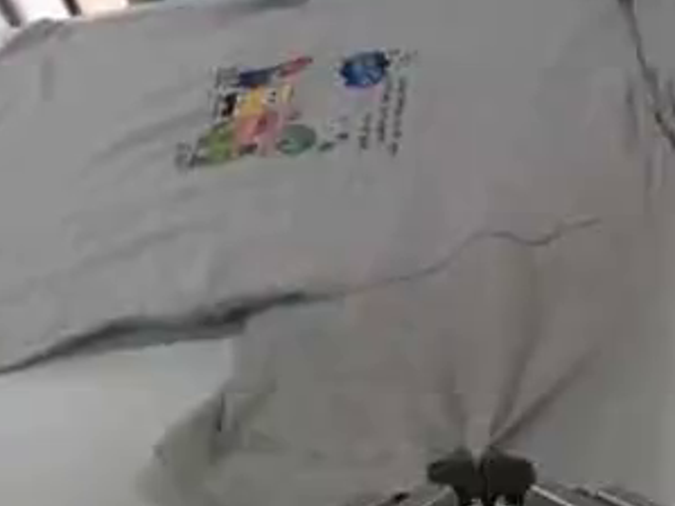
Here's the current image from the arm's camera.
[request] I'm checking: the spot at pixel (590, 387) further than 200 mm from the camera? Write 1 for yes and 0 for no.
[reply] 1
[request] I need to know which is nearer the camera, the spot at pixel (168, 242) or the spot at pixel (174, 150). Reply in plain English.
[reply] It looks like the spot at pixel (168, 242) is nearer.
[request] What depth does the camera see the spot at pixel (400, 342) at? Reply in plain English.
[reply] Approximately 319 mm.
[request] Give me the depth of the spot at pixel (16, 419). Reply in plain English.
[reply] It's roughly 367 mm from the lens.
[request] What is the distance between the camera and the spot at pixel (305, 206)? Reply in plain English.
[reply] It's about 434 mm away.
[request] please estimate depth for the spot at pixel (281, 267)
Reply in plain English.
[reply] Close to 388 mm.
